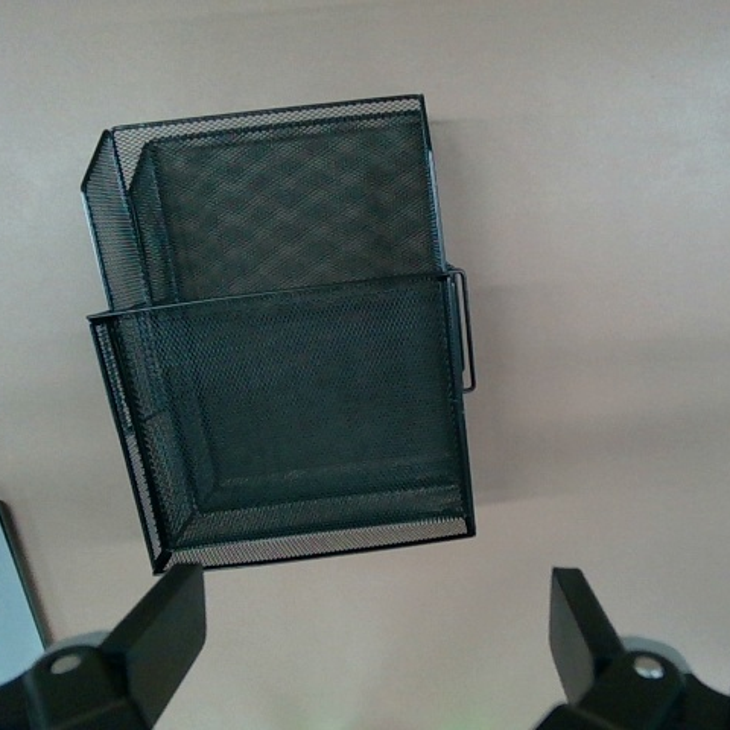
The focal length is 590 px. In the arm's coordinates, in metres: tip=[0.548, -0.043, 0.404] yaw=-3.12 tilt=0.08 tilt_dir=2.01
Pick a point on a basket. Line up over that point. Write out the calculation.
Basket: at (285, 338)
Where the gripper would land: (392, 351)
Offset right in the picture ≈ -0.100 m
Offset up in the picture ≈ 0.016 m
Picture right, in the arm's axes = (cos(yaw), sin(yaw)) = (cos(-3.12), sin(-3.12)) = (-1.000, -0.022)
Picture up, in the arm's axes = (-sin(yaw), cos(yaw)) = (0.022, -1.000)
Move = offset right × picture right + offset up × picture up = -0.100 × (-1.000, -0.022) + 0.016 × (0.022, -1.000) = (0.100, -0.014) m
Goal = tip + move = (0.548, -0.043) + (0.100, -0.014) = (0.648, -0.057) m
Length of the move = √(0.100² + (-0.014)²) = 0.101 m
Lined up before moving (within 0.02 m)? 0.101 ≥ 0.02, so no
